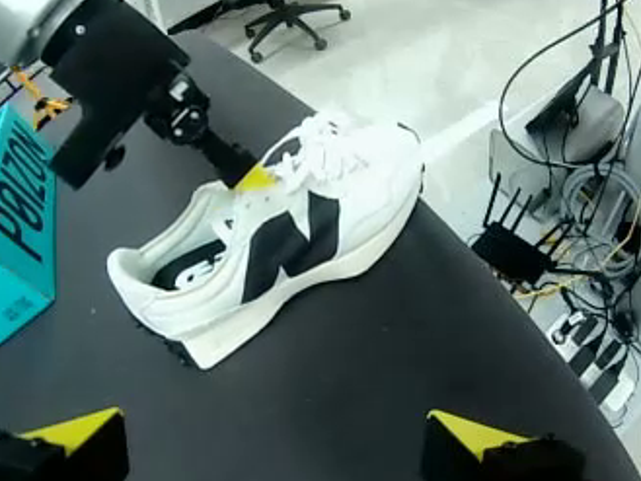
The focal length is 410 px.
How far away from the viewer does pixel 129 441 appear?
0.309m

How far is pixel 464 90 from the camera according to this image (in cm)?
163.9

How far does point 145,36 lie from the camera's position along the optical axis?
0.202 meters

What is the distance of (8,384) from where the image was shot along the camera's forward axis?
0.382m

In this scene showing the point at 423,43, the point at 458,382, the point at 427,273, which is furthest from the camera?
the point at 423,43

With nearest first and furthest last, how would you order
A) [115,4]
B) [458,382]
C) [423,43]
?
[115,4] → [458,382] → [423,43]

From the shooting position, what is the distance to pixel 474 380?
0.276 m

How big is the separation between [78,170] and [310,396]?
232mm

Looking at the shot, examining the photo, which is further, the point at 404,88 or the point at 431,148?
the point at 404,88

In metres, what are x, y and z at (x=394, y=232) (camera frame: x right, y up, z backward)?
(0.064, 0.007, -0.351)

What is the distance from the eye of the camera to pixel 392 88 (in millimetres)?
1755

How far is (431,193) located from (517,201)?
35.6 centimetres

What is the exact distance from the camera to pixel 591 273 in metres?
0.864

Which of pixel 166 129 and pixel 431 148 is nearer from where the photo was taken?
pixel 166 129

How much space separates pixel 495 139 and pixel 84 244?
0.975 meters

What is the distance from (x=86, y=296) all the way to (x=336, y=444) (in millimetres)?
339

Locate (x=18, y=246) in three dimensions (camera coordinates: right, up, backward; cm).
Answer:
(-37.5, 0.0, -41.4)

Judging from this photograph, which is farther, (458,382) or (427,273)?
(427,273)

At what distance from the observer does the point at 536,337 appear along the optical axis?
0.919 feet

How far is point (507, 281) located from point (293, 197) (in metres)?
0.836

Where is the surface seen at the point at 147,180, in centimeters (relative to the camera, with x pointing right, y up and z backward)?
(-23.4, 8.6, -52.2)

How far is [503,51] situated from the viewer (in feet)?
5.754

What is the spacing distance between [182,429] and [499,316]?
27.7 centimetres
